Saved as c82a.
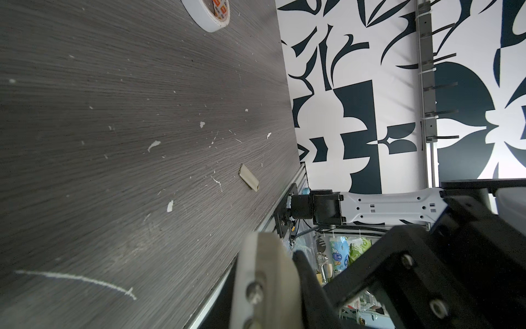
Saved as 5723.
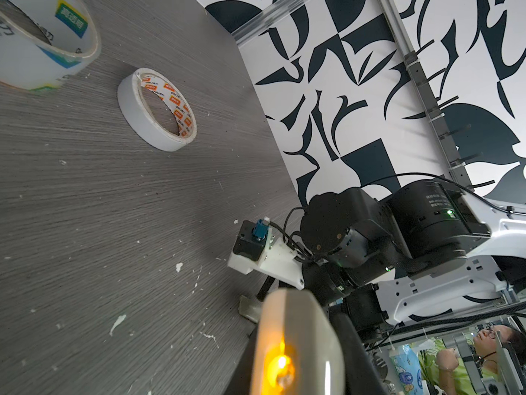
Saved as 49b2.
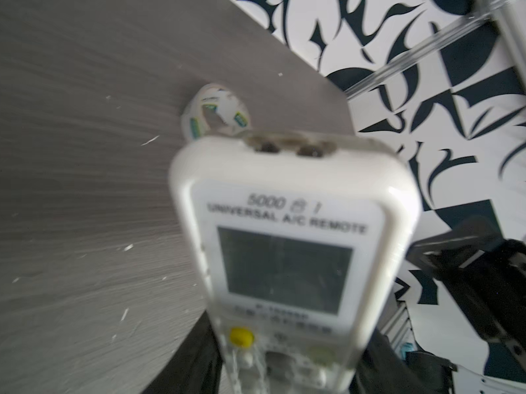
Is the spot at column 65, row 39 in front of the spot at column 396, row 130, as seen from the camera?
yep
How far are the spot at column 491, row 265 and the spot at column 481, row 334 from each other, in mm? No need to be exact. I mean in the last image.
54 millimeters
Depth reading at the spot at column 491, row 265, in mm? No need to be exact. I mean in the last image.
177 millimeters
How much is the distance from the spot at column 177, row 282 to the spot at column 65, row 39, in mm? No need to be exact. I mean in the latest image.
265 millimeters
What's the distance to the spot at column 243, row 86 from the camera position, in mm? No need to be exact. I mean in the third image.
411 millimeters
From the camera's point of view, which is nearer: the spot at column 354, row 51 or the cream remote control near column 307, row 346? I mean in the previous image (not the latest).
the cream remote control near column 307, row 346
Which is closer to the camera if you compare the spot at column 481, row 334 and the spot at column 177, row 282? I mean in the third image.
the spot at column 481, row 334
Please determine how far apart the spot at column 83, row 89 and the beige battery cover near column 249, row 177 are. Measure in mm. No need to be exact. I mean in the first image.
247 millimeters
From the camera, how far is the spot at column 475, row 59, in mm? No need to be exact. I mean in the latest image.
571 millimeters
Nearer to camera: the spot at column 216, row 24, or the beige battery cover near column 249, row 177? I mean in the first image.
the spot at column 216, row 24
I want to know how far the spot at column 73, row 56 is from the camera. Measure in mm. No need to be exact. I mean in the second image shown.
209 millimeters
